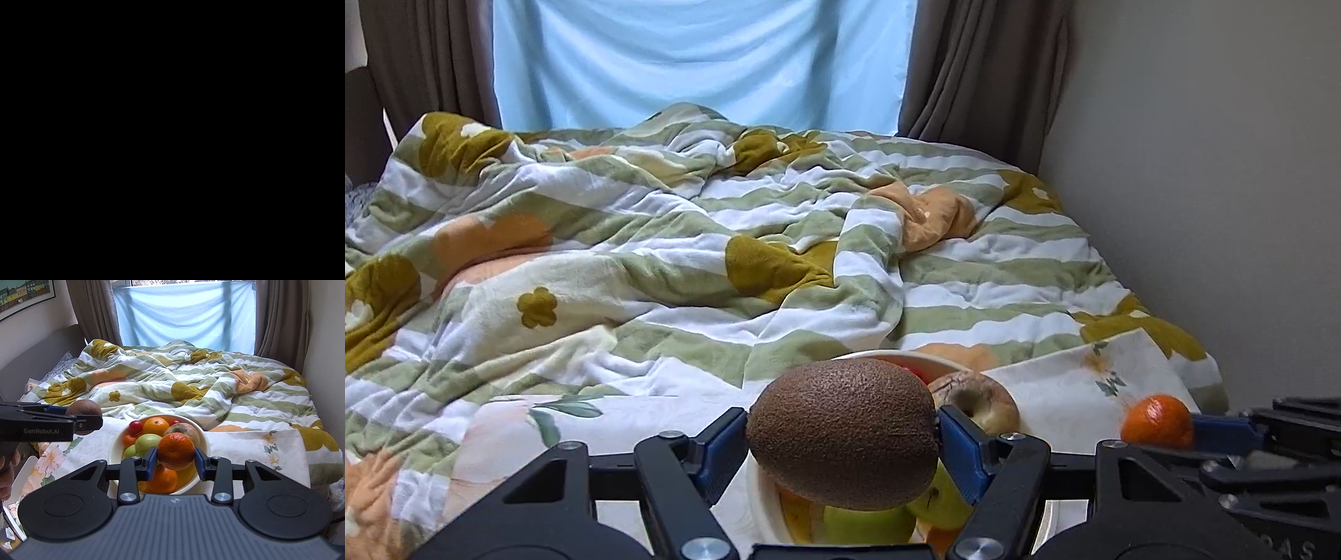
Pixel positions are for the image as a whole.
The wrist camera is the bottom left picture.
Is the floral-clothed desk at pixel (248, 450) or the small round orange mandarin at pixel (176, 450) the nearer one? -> The small round orange mandarin.
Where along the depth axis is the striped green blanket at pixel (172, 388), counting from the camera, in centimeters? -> 74.7 cm.
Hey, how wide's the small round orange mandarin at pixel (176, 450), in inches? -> 1.2 in.
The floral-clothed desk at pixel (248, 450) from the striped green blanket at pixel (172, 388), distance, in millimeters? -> 508 mm.
